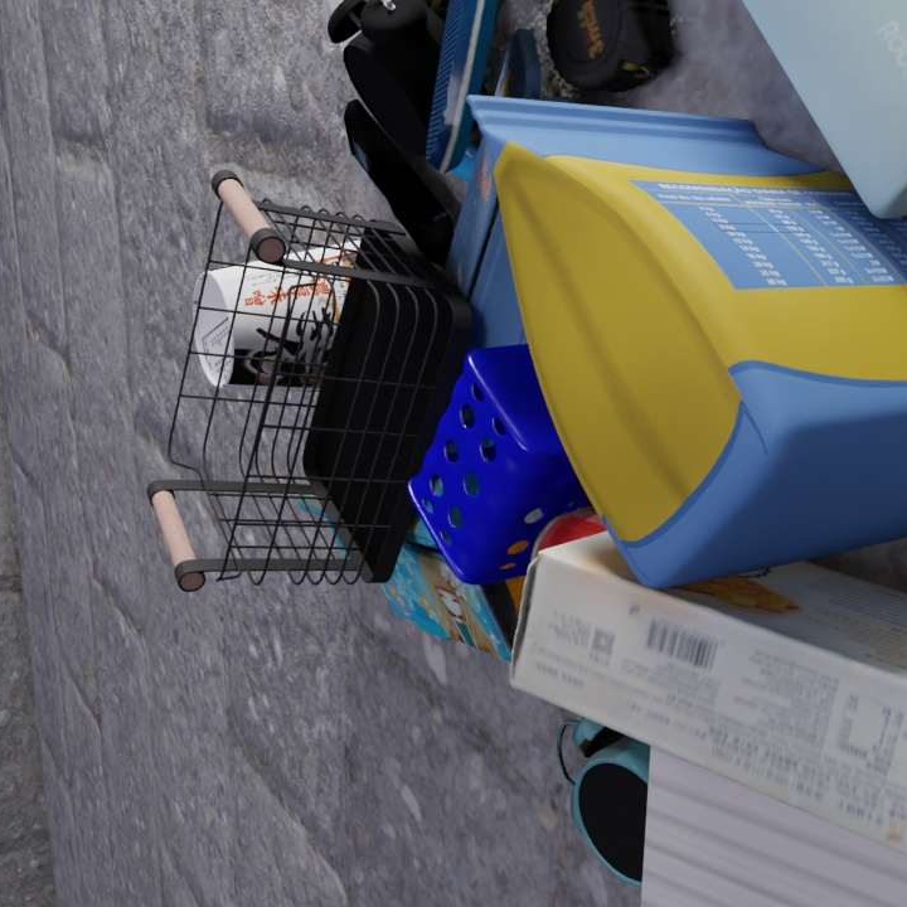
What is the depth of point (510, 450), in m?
0.62
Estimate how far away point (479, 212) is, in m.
0.65
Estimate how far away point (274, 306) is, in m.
0.81
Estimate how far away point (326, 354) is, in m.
0.68
